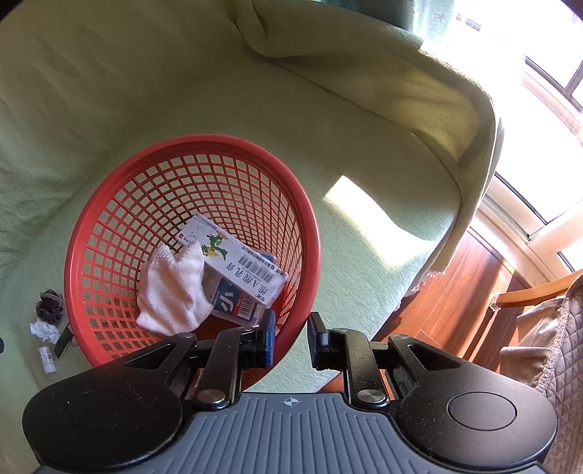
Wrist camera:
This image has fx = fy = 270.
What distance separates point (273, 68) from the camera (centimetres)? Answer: Close to 47.1 cm.
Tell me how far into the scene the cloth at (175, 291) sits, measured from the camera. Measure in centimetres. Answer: About 20.4 cm from the camera.
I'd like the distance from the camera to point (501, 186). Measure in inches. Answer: It's 27.7 in away.
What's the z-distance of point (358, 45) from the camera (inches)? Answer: Close to 13.0 in.
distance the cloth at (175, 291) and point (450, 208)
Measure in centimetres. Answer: 41.2 cm
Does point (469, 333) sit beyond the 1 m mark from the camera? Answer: no
